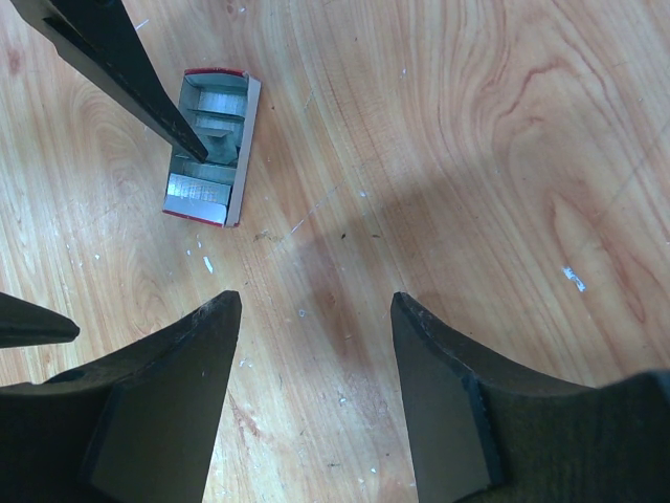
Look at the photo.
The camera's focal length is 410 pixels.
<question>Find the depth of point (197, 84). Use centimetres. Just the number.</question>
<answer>18.4</answer>
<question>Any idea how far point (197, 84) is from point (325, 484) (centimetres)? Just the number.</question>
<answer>18.5</answer>
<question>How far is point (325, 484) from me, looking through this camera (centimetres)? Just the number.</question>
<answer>17.2</answer>
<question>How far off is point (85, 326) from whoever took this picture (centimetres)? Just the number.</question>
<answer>23.2</answer>
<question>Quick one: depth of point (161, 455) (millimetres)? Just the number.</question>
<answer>82</answer>
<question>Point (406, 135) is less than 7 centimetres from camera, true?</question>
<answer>nope</answer>
